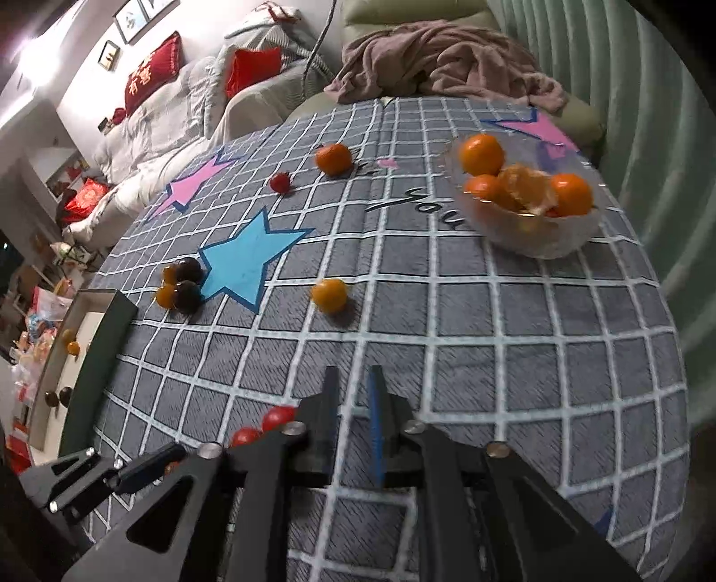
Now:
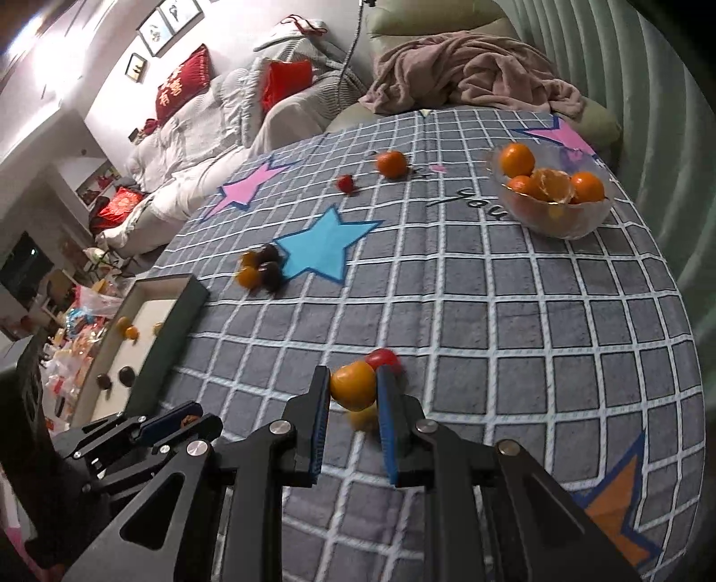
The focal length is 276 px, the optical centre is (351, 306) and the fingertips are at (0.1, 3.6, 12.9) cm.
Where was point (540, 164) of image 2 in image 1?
[511, 159]
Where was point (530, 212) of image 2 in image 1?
[495, 221]
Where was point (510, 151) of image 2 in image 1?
[474, 144]
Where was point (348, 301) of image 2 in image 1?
[259, 333]
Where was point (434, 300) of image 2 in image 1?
[355, 341]
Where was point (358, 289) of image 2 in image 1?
[271, 319]
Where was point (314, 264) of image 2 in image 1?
[231, 283]
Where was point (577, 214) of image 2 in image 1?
[556, 229]
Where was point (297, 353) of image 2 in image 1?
[204, 393]
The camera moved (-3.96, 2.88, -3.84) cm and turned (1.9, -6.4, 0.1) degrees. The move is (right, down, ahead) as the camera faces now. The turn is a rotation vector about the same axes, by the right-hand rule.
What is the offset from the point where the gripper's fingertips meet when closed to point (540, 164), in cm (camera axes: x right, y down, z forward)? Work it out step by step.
Match in image 1: (511, 159)
Lens distortion: too large to triangulate
Depth by eye ≈ 19.3 cm
Right of the camera ≈ 18.3 cm
Down from the camera ≈ -13.7 cm
From the fingertips = (right, down, depth) - fingertips = (18.3, -13.7, 19.3) - (0.1, 3.6, 12.9) = (18.2, -17.3, 6.4) cm
Is that point where the fingertips would close? no
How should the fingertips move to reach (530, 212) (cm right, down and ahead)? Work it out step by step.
Match in image 1: (495, 221)
Lens distortion: too large to triangulate
Depth by eye ≈ 17.3 cm
Right of the camera ≈ 14.0 cm
Down from the camera ≈ -7.3 cm
From the fingertips = (right, down, depth) - fingertips = (14.0, -7.3, 17.3) - (0.1, 3.6, 12.9) = (13.9, -10.9, 4.4) cm
Is that point where the fingertips would close? no
